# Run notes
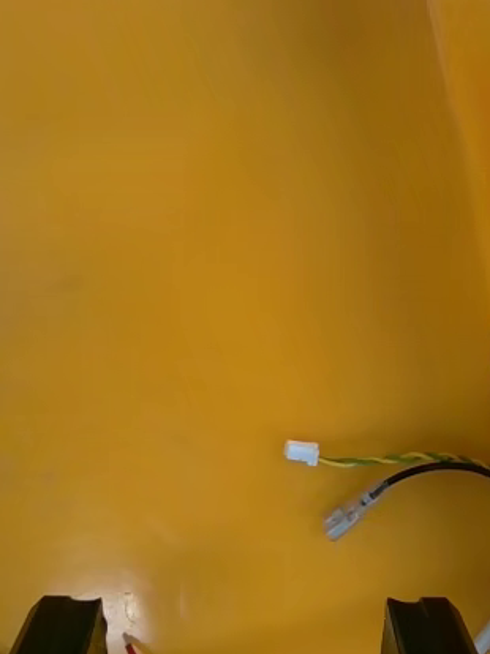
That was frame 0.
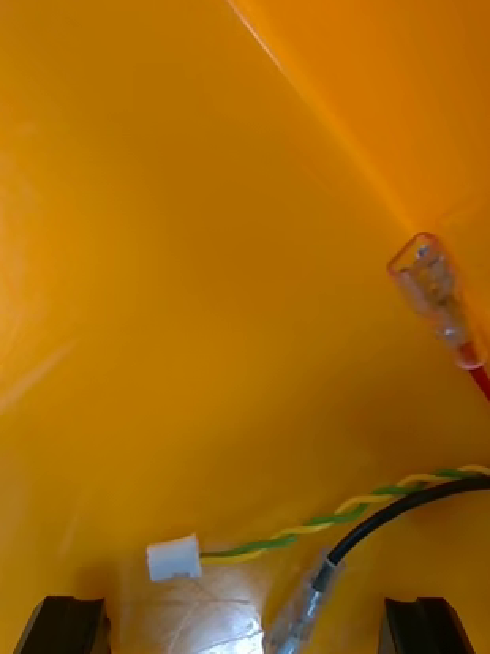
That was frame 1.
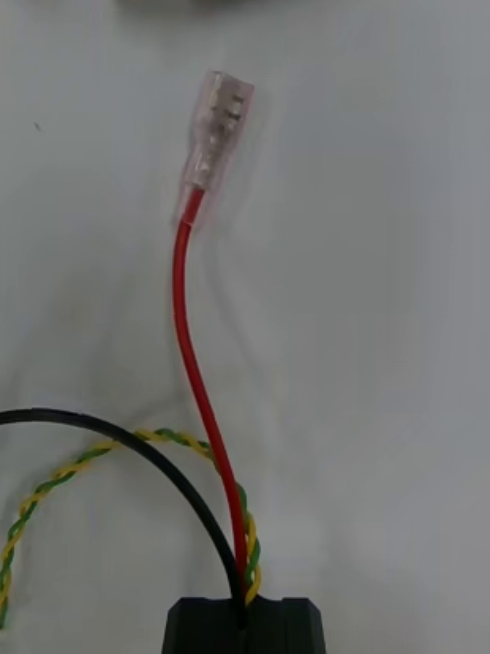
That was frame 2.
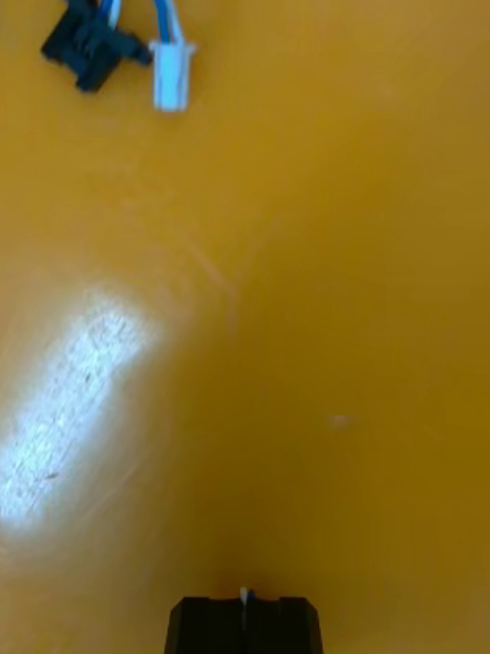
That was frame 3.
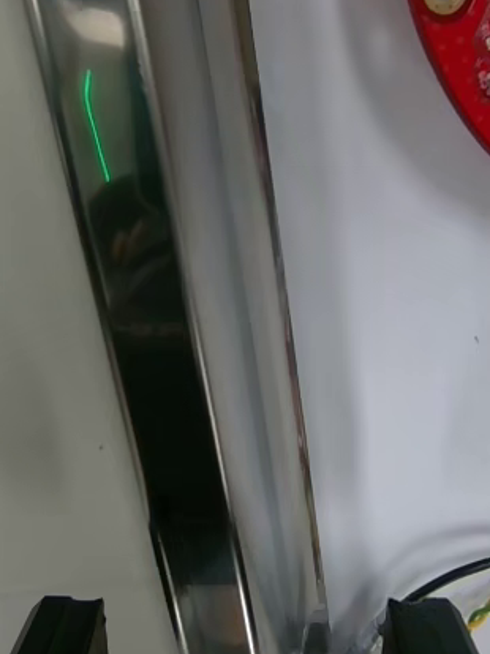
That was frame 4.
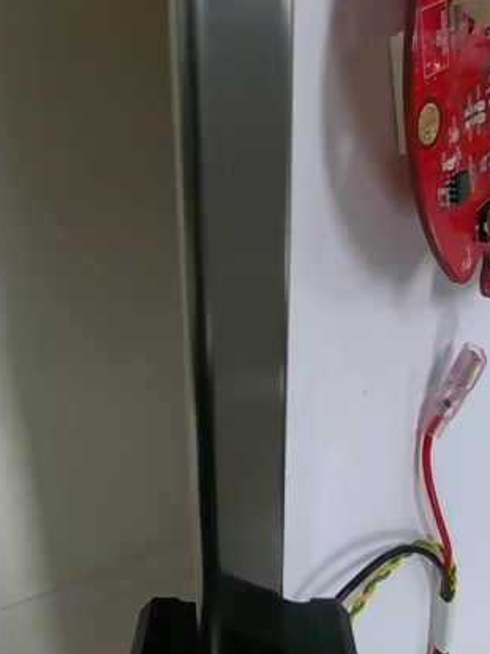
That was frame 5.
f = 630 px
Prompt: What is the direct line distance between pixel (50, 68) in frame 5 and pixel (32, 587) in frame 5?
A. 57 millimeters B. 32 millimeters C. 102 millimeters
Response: C

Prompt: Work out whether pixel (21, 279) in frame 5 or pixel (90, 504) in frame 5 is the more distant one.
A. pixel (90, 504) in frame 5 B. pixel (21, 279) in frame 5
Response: A

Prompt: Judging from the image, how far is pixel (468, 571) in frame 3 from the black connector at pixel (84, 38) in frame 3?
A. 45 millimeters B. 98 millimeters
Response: B

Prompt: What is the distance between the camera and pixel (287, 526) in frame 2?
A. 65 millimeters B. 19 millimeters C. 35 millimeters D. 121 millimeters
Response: D

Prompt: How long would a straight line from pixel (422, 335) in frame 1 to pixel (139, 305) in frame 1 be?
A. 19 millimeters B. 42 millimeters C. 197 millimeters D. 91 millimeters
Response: B

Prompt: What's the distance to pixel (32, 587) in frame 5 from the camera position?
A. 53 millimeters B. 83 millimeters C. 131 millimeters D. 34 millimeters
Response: C

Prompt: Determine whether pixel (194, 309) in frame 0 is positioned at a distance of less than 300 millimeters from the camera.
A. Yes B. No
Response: A

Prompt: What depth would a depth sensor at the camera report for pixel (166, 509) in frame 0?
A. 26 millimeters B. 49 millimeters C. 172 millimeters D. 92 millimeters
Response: C

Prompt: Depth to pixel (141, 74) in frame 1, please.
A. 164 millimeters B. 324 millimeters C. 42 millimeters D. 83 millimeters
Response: D

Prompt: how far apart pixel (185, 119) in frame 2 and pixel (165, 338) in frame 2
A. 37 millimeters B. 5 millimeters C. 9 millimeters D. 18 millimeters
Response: A

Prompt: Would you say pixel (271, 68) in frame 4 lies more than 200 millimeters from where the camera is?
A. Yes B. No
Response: B

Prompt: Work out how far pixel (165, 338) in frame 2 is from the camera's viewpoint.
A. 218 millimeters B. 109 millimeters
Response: B

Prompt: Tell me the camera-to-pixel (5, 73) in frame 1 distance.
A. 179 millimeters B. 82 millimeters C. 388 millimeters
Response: B

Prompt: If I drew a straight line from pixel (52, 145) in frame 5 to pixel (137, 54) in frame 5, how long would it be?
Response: 21 millimeters.

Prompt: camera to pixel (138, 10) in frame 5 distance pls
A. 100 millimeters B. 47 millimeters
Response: A

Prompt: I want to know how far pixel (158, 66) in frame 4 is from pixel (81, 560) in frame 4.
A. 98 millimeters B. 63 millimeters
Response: A

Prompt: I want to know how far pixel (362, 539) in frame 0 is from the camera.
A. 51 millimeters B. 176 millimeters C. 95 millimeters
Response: B

